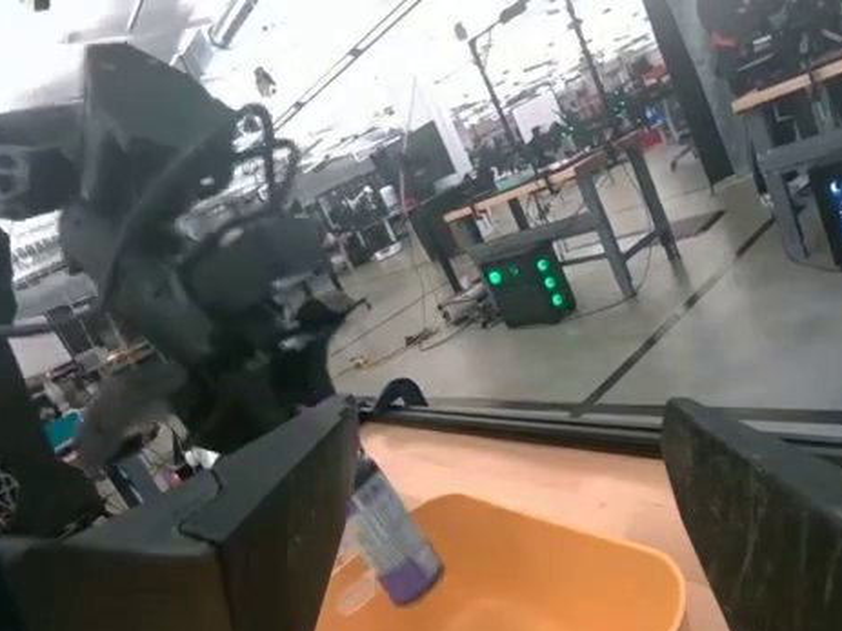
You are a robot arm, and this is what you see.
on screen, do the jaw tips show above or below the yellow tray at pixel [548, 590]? In the picture, the jaw tips are above the yellow tray at pixel [548, 590].
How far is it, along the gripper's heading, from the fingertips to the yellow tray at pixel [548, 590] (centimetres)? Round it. 16 centimetres or so.
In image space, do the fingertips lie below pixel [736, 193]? Yes.
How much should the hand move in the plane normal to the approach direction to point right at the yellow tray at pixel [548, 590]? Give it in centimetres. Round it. You'd move 4 centimetres right and 20 centimetres down.
